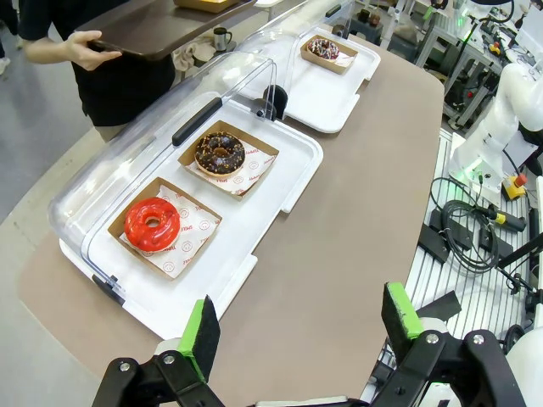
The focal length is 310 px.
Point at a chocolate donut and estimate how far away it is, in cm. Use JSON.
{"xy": [219, 156], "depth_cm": 54.5}
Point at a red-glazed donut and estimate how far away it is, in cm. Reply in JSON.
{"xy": [149, 237], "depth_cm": 44.2}
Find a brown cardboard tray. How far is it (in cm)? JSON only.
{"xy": [185, 160], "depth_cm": 53.8}
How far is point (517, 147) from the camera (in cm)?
167.0
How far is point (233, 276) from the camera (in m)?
0.450
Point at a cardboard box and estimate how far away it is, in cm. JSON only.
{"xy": [308, 55], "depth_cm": 77.3}
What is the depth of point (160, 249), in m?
0.449
